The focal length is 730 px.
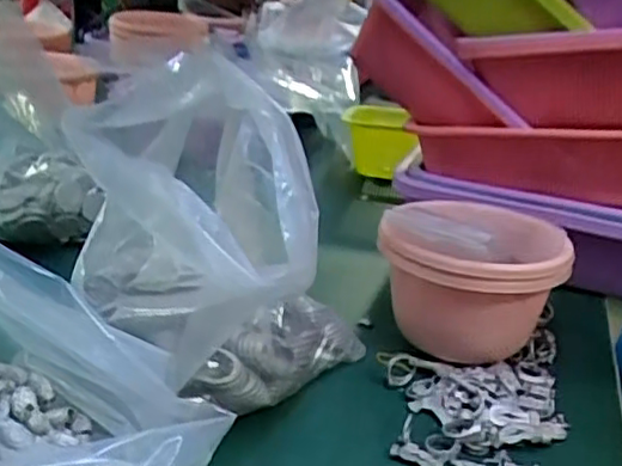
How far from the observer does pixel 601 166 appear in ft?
1.99

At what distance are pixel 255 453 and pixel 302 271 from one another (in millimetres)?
152

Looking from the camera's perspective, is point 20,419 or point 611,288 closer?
point 20,419

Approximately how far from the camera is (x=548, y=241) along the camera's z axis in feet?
1.92

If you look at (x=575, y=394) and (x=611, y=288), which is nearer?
(x=575, y=394)

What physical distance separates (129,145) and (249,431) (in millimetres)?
217

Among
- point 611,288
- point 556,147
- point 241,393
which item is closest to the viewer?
point 241,393

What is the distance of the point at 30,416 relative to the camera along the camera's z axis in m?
0.39

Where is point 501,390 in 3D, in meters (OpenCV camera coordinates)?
(0.138, 0.114, 0.523)

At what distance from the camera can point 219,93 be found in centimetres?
49.2

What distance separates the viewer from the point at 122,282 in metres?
0.48

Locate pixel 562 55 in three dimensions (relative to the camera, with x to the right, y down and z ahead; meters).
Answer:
(0.198, -0.140, 0.565)

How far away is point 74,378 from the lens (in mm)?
406

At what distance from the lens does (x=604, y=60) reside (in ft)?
1.79

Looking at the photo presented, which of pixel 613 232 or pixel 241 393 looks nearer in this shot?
pixel 241 393

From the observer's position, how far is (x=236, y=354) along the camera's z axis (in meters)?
0.48

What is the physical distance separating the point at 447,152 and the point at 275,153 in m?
0.26

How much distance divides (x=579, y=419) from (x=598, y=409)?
2.5 centimetres

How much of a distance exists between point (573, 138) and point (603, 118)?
0.03m

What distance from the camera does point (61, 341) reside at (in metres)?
0.40

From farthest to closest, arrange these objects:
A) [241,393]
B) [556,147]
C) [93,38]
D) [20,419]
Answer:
1. [93,38]
2. [556,147]
3. [241,393]
4. [20,419]

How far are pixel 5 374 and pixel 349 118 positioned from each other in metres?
0.54

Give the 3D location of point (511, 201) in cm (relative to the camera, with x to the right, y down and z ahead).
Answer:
(17.7, -2.8, 63.9)
